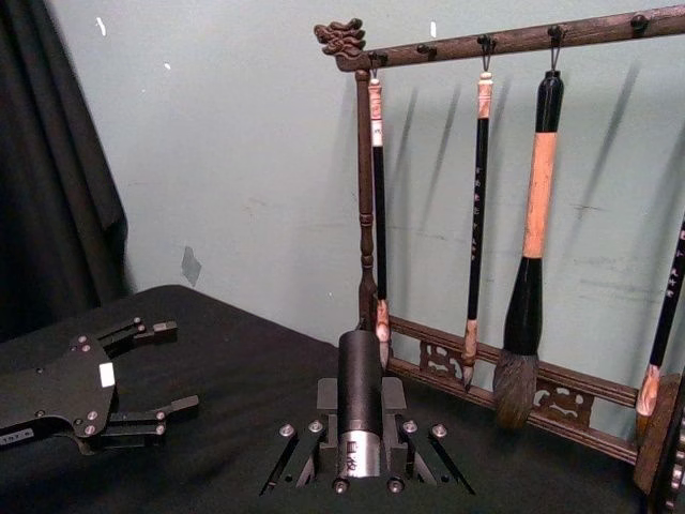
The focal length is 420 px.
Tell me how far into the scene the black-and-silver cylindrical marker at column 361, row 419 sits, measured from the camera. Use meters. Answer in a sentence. In camera coordinates, the black-and-silver cylindrical marker at column 361, row 419 has a depth of 0.147 m.
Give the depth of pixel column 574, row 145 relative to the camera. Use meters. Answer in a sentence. From the lens, pixel column 574, row 145 is about 0.311 m away.
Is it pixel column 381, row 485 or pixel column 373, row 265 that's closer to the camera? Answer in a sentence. From the camera's viewpoint, the closer of pixel column 381, row 485 and pixel column 373, row 265 is pixel column 381, row 485.
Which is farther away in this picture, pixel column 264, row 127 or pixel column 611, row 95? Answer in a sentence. From the camera's viewpoint, the farther of pixel column 264, row 127 and pixel column 611, row 95 is pixel column 264, row 127.
